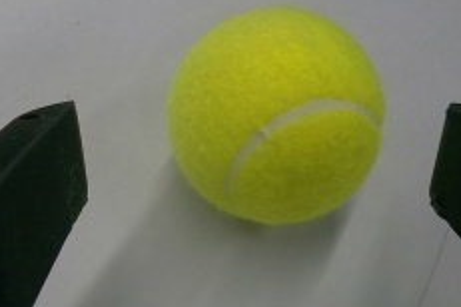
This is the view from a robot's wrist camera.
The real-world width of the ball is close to 2.4 inches.
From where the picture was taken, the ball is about 4.2 inches away.
